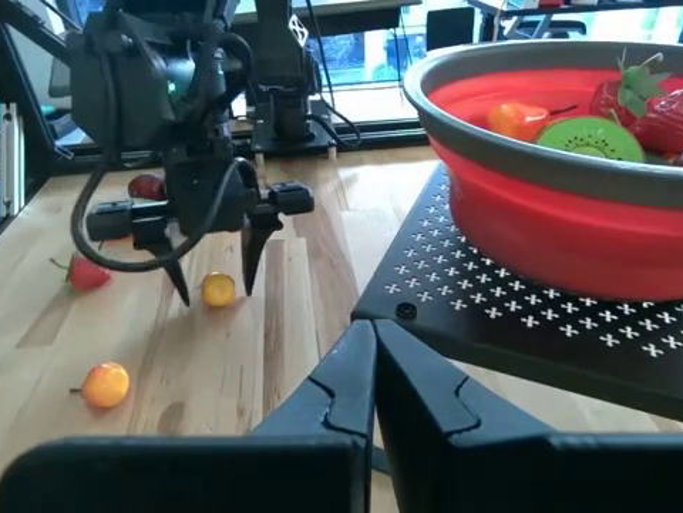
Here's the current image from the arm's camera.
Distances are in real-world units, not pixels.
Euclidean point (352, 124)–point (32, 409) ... 55.7 cm
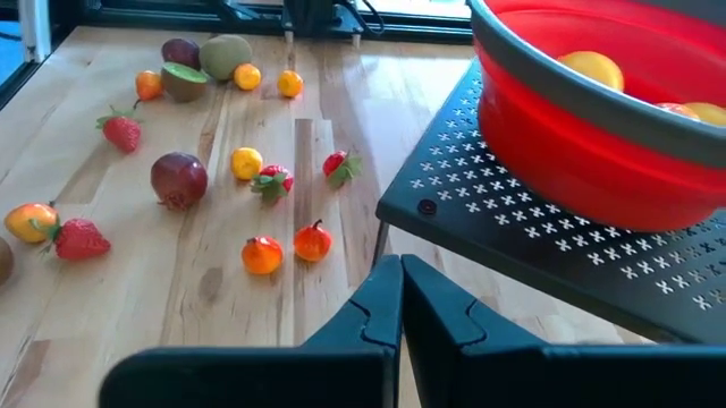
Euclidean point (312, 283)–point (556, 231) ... 19.0 cm
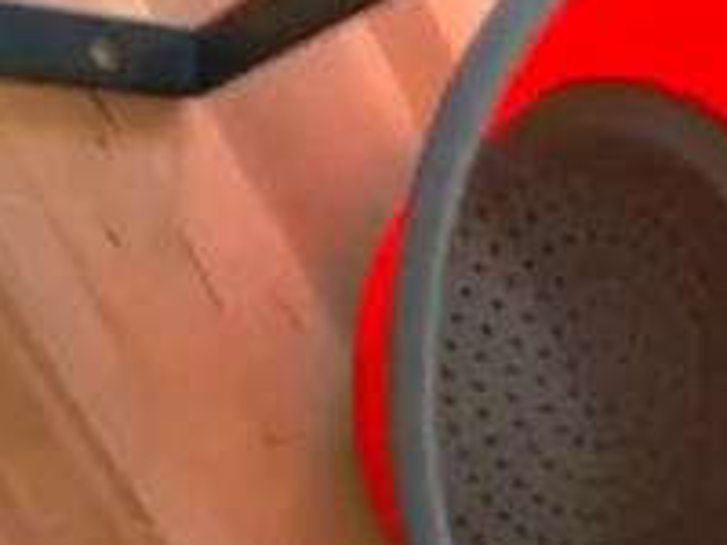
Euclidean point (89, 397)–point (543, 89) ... 12.3 cm
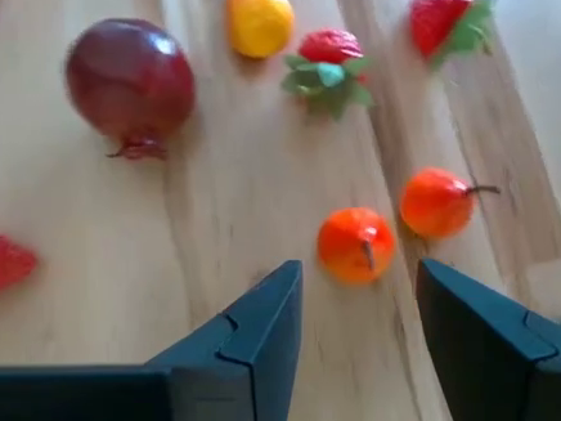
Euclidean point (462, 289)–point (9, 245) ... 16.1 cm
